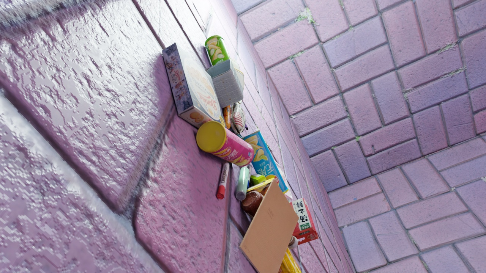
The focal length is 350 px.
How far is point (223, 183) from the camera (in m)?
0.800
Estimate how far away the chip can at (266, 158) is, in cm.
108.7
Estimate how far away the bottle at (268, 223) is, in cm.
90.4
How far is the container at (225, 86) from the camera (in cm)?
107.2
